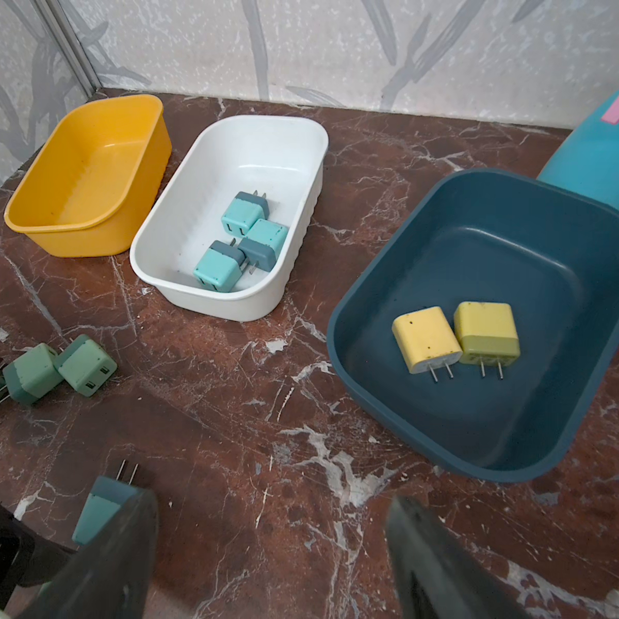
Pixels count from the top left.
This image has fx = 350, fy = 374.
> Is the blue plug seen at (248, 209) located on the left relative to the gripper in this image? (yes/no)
yes
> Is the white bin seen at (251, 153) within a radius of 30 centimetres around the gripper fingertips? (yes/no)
no
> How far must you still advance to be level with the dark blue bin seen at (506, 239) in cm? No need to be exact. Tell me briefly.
The dark blue bin seen at (506, 239) is 28 centimetres ahead.
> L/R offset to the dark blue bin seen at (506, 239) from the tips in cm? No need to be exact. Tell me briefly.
24 centimetres to the right, roughly.
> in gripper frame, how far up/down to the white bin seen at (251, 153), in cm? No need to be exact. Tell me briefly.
Move 6 centimetres up.
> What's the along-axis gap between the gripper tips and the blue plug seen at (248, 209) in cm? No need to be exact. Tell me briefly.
35 centimetres from the fingertips.
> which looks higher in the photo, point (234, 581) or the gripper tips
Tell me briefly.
In the photo, the gripper tips appear higher than point (234, 581).
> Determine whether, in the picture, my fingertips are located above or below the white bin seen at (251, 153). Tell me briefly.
In the picture, the fingertips are below the white bin seen at (251, 153).
